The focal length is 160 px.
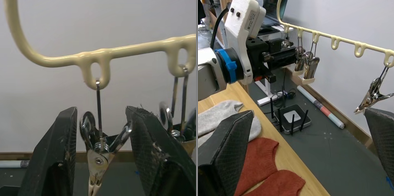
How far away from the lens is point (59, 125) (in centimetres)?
7.4

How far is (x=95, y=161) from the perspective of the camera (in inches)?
3.88

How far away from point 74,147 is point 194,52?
0.300 feet

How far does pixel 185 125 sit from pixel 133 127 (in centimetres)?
3.1

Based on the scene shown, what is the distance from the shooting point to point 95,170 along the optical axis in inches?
4.06

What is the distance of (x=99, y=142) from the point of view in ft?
0.311

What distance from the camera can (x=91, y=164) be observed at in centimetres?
10.1

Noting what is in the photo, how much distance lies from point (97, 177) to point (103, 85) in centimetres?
6.5

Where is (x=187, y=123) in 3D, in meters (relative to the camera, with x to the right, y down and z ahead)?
(0.050, 0.015, 0.091)

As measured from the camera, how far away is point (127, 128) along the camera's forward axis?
0.087m

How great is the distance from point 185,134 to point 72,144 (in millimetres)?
60

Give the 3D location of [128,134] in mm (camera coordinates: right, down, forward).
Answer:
(16, 20, 86)

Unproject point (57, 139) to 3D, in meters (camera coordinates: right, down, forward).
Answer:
(-0.017, 0.017, 0.066)

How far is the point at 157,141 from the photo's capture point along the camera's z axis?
6.6 centimetres

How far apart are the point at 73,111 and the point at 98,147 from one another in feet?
0.087

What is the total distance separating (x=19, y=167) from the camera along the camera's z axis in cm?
100.3

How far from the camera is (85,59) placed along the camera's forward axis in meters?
0.097
